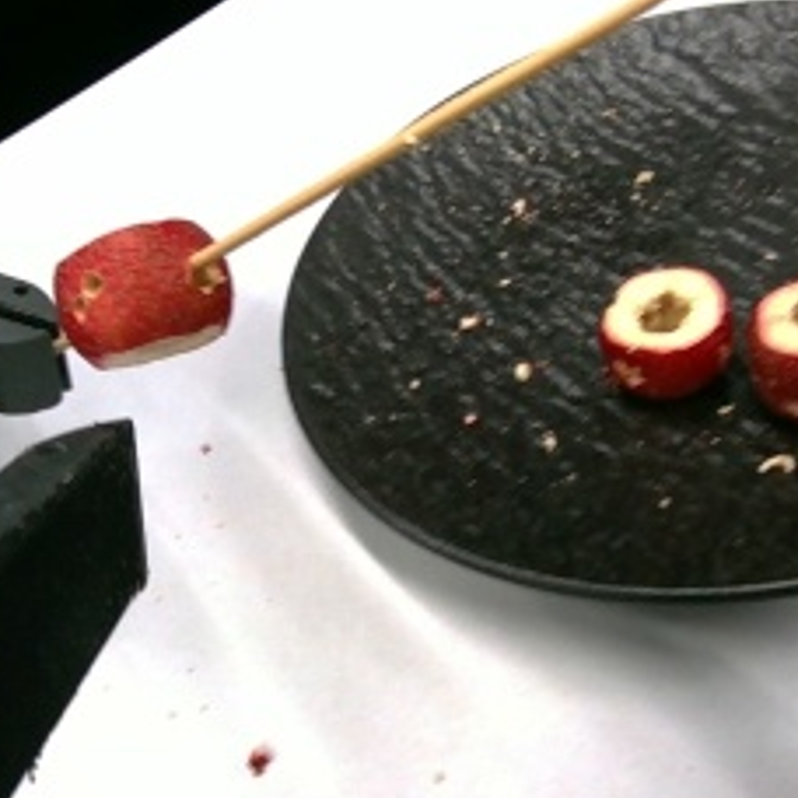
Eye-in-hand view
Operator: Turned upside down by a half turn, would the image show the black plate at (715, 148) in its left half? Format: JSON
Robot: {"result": "yes"}
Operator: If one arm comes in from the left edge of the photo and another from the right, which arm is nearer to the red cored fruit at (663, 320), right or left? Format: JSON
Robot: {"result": "right"}
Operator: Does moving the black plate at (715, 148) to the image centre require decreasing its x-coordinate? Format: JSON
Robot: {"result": "yes"}
